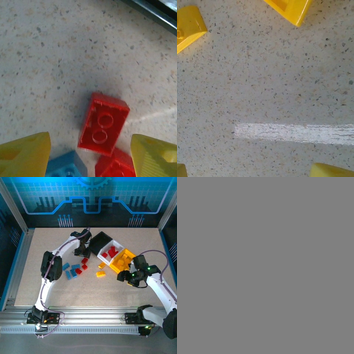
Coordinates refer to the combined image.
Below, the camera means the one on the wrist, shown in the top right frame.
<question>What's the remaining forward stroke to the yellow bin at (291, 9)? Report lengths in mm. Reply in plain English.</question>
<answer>The forward distance from the fingertips along the gripper's axis to the yellow bin at (291, 9) is 74 millimeters.</answer>
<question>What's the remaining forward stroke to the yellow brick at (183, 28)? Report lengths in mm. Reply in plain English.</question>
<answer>The forward distance from the fingertips along the gripper's axis to the yellow brick at (183, 28) is 148 millimeters.</answer>
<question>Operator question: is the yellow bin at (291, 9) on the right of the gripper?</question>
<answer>Yep.</answer>
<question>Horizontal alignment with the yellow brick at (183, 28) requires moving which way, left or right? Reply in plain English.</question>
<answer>For alignment with the yellow brick at (183, 28), the direction of travel is left.</answer>
